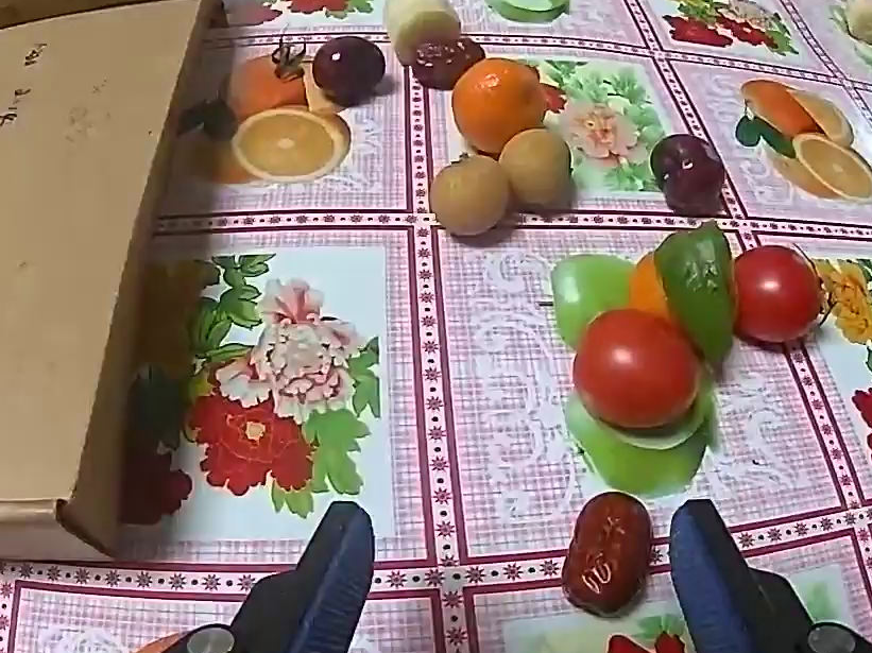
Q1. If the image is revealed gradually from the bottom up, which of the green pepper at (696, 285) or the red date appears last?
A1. the green pepper

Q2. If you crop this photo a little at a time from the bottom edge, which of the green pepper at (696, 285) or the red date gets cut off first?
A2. the red date

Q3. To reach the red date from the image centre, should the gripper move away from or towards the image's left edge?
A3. away from

